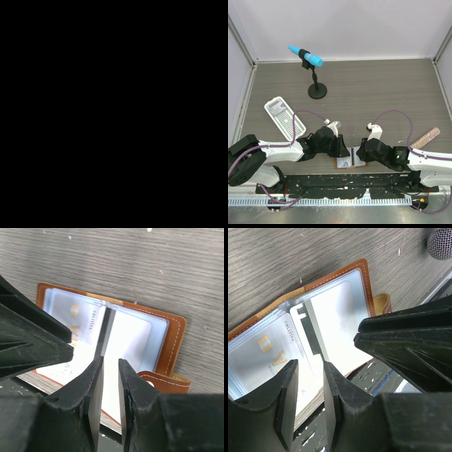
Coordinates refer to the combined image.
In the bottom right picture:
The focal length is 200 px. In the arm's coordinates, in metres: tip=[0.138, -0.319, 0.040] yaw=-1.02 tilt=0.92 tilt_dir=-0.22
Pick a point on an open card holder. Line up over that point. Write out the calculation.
Open card holder: pixel (339, 276)
Spot straight below the gripper: (295, 359)
Offset right in the image ≈ 0.033 m
Offset up in the image ≈ 0.064 m
Image right, in the arm's axes = (cos(yaw), sin(yaw)) = (cos(-1.02), sin(-1.02)) = (0.523, -0.852)
Image up, in the arm's axes = (-sin(yaw), cos(yaw)) = (0.852, 0.523)
Move = offset right * image right + offset up * image up = 0.033 * (0.523, -0.852) + 0.064 * (0.852, 0.523) = (0.072, 0.005) m
Target = tip + move = (0.138, -0.319) + (0.072, 0.005) = (0.210, -0.314) m
Length of the move = sqrt(0.072^2 + 0.005^2) = 0.072 m
Lined up already (within 0.02 m)? 0.072 >= 0.02, so no
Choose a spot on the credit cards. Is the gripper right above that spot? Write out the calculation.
Credit cards: pixel (260, 354)
Spot straight below the gripper: (295, 359)
Offset right in the image ≈ -0.029 m
Offset up in the image ≈ 0.010 m
Image right, in the arm's axes = (cos(yaw), sin(yaw)) = (cos(-1.02), sin(-1.02)) = (0.523, -0.852)
Image up, in the arm's axes = (-sin(yaw), cos(yaw)) = (0.852, 0.523)
Move = offset right * image right + offset up * image up = -0.029 * (0.523, -0.852) + 0.010 * (0.852, 0.523) = (-0.007, 0.030) m
Target = tip + move = (0.138, -0.319) + (-0.007, 0.030) = (0.131, -0.289) m
Length of the move = sqrt((-0.007)^2 + 0.030^2) = 0.031 m
Lined up (within 0.02 m)? 0.031 >= 0.02, so no
